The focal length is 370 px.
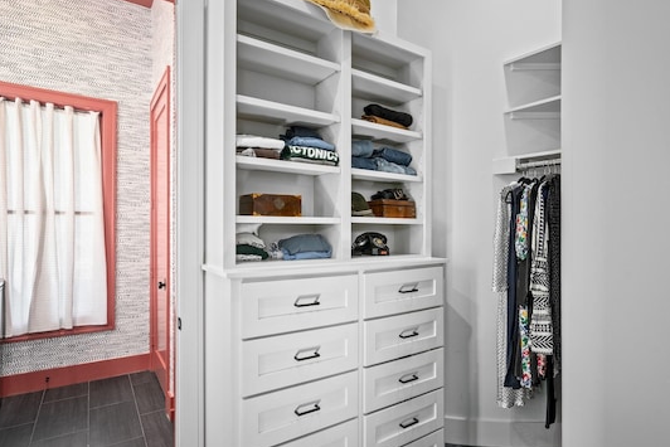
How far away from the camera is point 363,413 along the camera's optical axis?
62.5 inches

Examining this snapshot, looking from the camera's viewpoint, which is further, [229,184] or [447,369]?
[447,369]

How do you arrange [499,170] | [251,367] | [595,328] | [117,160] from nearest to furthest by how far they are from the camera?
1. [595,328]
2. [251,367]
3. [499,170]
4. [117,160]

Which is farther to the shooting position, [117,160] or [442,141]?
[117,160]

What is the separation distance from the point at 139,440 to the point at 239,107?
2.06 m

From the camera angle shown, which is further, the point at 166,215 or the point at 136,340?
the point at 136,340

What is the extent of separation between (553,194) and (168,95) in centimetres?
225

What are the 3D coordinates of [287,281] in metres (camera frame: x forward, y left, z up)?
(1.41, 0.18, -0.22)

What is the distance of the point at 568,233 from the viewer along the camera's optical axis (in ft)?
1.54

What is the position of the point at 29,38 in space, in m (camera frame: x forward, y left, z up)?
(2.77, 2.24, 1.36)

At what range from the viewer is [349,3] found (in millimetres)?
1671

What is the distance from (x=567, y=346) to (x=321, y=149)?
1341 millimetres

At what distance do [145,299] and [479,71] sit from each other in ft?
10.3

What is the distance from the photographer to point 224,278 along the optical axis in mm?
1354

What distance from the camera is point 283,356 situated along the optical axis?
1.40 m

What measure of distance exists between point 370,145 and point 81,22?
8.85 feet

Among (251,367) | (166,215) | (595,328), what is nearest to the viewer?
(595,328)

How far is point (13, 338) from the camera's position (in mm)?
2755

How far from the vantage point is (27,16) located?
2757mm

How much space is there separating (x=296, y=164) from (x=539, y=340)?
1.37m

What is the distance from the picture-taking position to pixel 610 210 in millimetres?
413

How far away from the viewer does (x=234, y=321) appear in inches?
51.8

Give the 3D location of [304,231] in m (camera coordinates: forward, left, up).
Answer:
(1.91, 0.16, -0.04)
